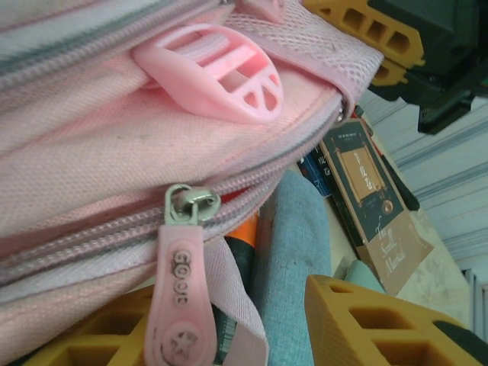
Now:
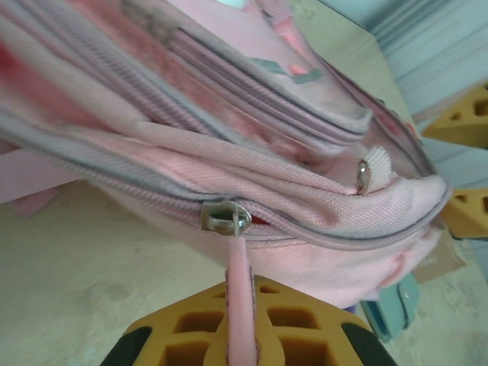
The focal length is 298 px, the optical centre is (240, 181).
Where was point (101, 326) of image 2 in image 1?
out of view
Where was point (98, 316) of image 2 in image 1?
out of view
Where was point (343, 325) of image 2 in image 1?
on the gripper
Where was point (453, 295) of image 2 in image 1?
[423, 282]
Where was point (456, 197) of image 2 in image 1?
moved
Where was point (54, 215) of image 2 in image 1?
out of view
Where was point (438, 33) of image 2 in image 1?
out of view
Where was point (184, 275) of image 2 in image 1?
out of view
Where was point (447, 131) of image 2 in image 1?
moved
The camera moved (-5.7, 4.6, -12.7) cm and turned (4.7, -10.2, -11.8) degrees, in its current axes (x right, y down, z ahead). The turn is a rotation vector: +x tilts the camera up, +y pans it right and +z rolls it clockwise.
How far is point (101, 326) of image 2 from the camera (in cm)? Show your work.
Match in image 1: out of view, so can't triangulate
Estimated depth ≈ 17.2 cm
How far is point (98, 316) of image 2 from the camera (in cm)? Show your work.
Match in image 1: out of view, so can't triangulate
Estimated depth ≈ 17.3 cm
